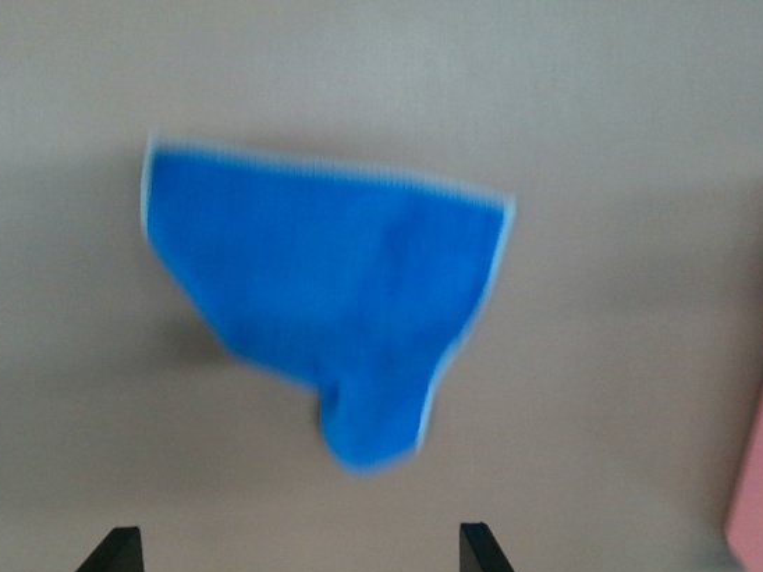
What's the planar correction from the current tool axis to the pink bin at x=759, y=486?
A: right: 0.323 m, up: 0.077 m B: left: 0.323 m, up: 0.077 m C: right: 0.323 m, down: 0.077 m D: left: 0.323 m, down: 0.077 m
C
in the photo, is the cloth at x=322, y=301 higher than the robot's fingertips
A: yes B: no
A
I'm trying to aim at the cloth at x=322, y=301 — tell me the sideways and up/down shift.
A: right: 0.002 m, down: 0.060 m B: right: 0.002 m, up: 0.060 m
B
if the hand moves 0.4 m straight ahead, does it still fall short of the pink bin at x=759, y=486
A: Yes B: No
B
